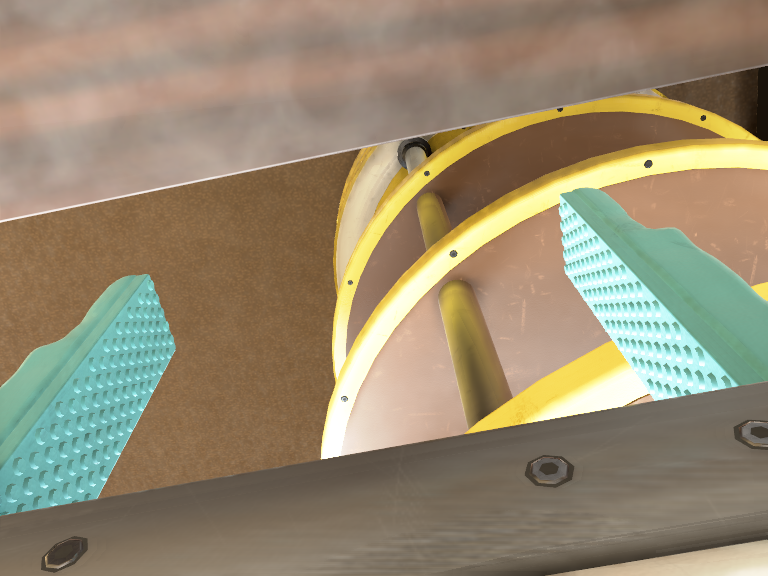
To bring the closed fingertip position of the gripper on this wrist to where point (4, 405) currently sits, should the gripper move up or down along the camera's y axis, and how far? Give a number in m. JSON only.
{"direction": "down", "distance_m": 0.026}

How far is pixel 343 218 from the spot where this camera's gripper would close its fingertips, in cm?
80.9

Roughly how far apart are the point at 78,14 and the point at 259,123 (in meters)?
0.10

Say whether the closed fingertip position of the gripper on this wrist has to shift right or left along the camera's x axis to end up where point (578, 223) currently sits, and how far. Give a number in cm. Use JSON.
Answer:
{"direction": "right", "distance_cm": 5.3}

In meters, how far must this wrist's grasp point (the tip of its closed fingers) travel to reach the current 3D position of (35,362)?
0.08

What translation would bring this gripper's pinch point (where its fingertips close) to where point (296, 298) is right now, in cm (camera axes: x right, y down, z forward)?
(-15.3, 2.3, 105.0)

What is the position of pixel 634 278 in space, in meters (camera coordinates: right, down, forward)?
(0.047, -0.002, 0.128)

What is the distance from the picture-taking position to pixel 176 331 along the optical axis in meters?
1.26

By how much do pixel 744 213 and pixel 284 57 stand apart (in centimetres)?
33.8

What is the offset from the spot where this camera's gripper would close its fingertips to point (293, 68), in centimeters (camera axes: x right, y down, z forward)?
(-4.1, -11.2, 17.2)

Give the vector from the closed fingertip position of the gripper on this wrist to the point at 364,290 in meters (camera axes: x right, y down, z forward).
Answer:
(-0.015, 0.007, 0.563)

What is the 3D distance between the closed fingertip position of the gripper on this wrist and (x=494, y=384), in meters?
0.20

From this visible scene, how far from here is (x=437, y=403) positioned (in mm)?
538

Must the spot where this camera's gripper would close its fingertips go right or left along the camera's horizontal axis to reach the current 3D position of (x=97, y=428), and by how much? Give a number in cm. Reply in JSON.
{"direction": "left", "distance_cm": 5.3}

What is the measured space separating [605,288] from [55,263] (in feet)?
4.01

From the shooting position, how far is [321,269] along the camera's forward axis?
3.983ft

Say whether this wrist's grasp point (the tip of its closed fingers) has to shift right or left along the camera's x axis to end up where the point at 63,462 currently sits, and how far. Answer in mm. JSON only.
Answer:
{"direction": "left", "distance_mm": 53}

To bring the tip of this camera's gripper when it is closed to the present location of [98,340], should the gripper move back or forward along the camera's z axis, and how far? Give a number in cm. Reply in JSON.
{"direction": "back", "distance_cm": 3.7}

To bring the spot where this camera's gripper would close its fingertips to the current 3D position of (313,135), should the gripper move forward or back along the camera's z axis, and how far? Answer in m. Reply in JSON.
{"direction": "forward", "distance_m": 0.187}

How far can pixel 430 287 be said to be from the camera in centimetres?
49.8
